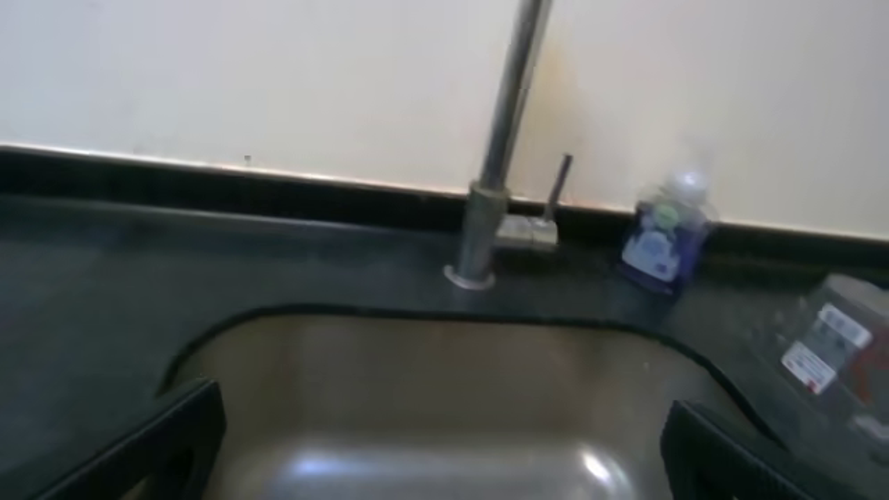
How far do I need to slide sideways to line up with the faucet seen at column 507, row 125 (millimetres)? Just the number. Positive means right. Answer: 44
If the gripper moves 200 mm in the direction it points, is it still short of the faucet seen at column 507, row 125, or not? Write 1 for yes and 0 for no. Answer: 1
Which way should the end effector shift to line up with the soap bottle seen at column 664, row 228, left or right? Answer: right
In this picture, how far from the camera is the soap bottle seen at column 664, row 228 (millimetres)? Just the number. Answer: 433
